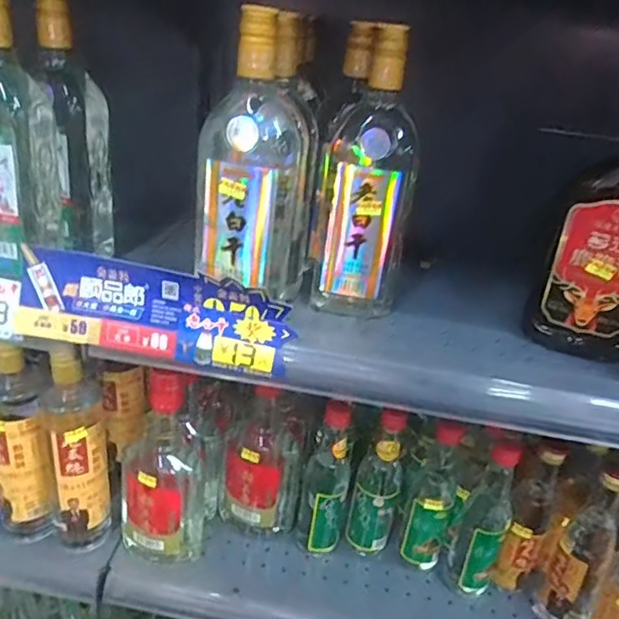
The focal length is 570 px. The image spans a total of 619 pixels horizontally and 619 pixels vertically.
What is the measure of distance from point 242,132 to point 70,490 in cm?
44.6

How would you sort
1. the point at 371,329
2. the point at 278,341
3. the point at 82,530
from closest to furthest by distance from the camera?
the point at 278,341 → the point at 371,329 → the point at 82,530

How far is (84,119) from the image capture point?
538 millimetres

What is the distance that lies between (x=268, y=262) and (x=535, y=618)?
1.746ft

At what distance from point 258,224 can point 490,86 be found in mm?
471

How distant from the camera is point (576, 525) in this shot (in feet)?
2.087

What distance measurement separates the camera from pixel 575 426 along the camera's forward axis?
483mm

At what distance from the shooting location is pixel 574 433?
48.3 cm

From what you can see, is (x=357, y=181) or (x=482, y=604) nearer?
(x=357, y=181)

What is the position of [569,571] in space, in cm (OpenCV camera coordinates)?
(28.9, 29.2, 63.5)

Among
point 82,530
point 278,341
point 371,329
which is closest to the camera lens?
point 278,341

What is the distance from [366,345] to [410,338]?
0.049m

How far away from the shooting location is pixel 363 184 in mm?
497

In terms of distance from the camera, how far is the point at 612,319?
510 mm

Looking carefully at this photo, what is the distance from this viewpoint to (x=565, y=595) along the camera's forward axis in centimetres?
64.2

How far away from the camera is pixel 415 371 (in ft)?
1.626

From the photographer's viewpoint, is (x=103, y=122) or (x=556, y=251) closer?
(x=556, y=251)

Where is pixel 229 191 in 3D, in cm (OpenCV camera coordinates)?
(-6.4, -9.4, 45.7)

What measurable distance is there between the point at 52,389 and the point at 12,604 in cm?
36.4

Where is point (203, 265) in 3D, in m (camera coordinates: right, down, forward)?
(-0.091, -0.038, 0.491)

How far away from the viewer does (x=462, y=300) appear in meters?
0.635

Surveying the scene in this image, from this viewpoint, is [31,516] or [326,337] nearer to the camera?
[326,337]

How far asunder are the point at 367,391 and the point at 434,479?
0.253m
